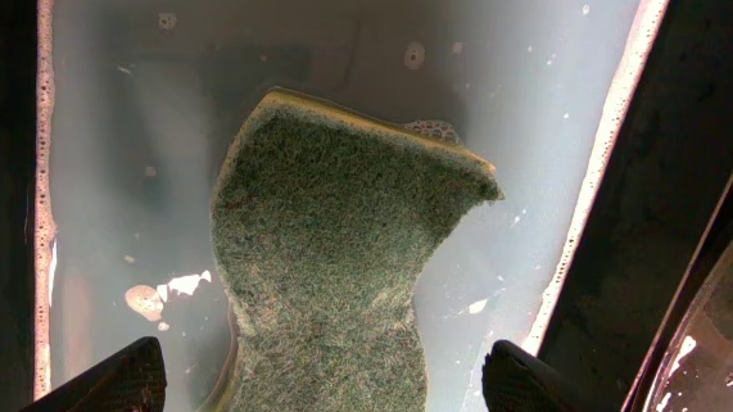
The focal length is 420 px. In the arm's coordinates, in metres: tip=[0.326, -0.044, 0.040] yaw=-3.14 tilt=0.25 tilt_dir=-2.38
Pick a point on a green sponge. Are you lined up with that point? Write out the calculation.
Green sponge: pixel (334, 265)
Going straight down, the gripper lands at: (307, 311)
Error right in the picture ~ 0.007 m
Error up in the picture ~ 0.015 m
Picture right, in the arm's axes = (cos(yaw), sin(yaw)) = (cos(-3.14), sin(-3.14)) = (-1.000, -0.002)
Picture up, in the arm's axes = (-sin(yaw), cos(yaw)) = (0.002, -1.000)
Move = error right * picture right + error up * picture up = 0.007 * (-1.000, -0.002) + 0.015 * (0.002, -1.000) = (-0.007, -0.015) m
Goal = tip + move = (0.326, -0.044) + (-0.007, -0.015) = (0.319, -0.059) m
Length of the move = sqrt((-0.007)**2 + (-0.015)**2) = 0.017 m
Lined up (within 0.02 m)? 0.017 < 0.02, so yes
